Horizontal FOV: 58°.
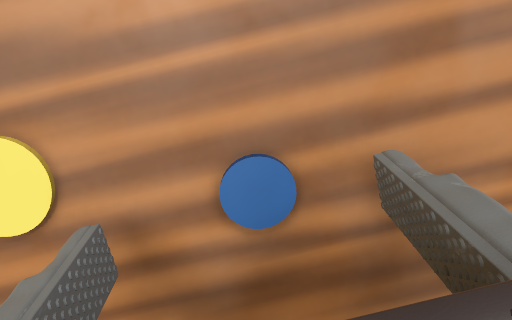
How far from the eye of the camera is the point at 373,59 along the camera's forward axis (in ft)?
0.67

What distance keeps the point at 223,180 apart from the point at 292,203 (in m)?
0.03

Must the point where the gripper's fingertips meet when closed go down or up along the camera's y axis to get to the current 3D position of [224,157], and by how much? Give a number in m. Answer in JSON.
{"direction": "up", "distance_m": 0.024}

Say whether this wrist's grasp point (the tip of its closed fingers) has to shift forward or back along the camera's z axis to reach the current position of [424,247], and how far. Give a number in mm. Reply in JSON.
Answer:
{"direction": "back", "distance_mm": 44}

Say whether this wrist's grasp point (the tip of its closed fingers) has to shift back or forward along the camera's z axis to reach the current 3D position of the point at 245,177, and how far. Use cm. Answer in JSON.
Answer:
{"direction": "forward", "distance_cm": 2.7}

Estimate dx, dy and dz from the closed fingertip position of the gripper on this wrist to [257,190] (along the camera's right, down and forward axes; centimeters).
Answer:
(0.6, -0.8, 2.9)

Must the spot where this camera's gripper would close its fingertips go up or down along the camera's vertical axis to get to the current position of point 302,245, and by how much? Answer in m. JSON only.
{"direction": "down", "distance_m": 0.020}

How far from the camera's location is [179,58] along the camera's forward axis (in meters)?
0.20

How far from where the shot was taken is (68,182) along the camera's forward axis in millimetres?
214

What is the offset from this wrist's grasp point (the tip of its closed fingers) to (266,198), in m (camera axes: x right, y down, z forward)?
(0.010, -0.004, 0.031)

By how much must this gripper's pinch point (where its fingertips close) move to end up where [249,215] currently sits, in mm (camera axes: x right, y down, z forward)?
(2, 4, 33)

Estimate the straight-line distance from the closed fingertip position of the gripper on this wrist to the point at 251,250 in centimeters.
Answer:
4.9

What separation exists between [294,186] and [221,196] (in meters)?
0.03

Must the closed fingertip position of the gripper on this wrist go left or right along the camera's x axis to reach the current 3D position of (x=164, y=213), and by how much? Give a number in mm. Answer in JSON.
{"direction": "left", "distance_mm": 39}

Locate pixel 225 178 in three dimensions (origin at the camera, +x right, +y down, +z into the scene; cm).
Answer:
(-1.4, 0.9, 21.1)

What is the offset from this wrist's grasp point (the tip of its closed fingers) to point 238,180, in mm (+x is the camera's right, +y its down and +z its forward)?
(-3, -13, 28)

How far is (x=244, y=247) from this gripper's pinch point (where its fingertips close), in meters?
0.05

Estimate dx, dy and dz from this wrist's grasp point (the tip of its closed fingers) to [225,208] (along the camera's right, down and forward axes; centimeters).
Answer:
(-0.9, 0.0, 3.1)

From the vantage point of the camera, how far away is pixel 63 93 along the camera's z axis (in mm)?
203

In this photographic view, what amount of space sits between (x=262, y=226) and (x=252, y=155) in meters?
0.04
